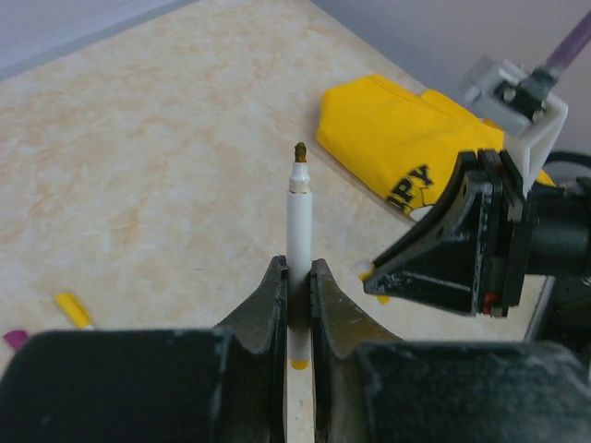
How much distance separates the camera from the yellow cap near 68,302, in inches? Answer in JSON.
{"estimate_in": 13.3}
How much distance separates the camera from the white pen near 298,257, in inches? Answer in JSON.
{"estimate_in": 4.9}
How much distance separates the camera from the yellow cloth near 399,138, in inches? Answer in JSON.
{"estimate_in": 19.6}
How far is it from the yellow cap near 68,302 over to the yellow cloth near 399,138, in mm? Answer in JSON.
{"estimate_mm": 434}
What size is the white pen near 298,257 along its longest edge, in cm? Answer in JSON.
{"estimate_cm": 8.2}
